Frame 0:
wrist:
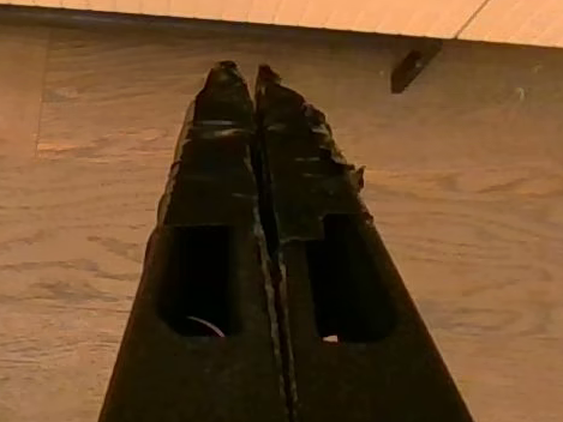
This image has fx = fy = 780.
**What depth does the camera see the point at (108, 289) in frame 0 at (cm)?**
About 65.0 centimeters from the camera.

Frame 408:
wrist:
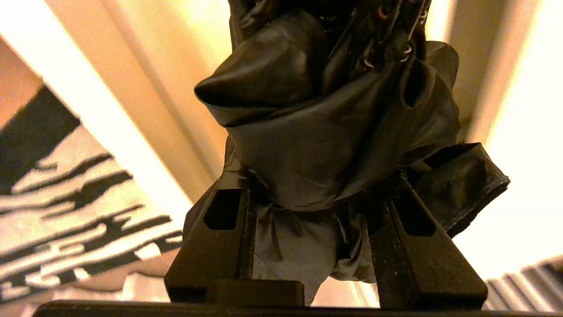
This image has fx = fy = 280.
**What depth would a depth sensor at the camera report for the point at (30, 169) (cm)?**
I'd estimate 59.7 centimeters.

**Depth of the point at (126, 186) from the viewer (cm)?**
Roughly 68.4 centimeters from the viewpoint.

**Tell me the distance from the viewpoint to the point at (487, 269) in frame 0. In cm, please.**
71.9 centimeters.

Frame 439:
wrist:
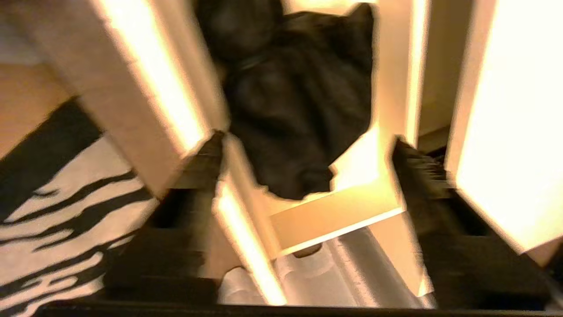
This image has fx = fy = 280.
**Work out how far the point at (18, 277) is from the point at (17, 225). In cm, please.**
The distance is about 18.8 centimeters.

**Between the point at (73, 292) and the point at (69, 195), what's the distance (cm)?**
Looks like 36.1 centimeters.

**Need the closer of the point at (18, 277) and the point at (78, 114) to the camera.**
The point at (78, 114) is in front.

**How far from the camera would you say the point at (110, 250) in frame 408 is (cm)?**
Somewhere near 82.6 centimeters.

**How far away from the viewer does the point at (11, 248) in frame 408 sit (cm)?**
It's 73.7 centimeters away.

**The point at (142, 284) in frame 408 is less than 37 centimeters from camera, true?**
nope

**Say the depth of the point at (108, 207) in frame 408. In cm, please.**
Depth: 71.4 centimeters.

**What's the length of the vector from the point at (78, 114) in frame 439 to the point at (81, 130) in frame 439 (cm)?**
3.2 centimeters or so.

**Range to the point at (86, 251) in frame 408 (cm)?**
I'd estimate 80.6 centimeters.

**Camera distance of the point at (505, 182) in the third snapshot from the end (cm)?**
It's roughly 74.4 centimeters from the lens.

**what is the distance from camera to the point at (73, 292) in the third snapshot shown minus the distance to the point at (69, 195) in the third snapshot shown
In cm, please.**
My estimate is 16.7 centimeters.

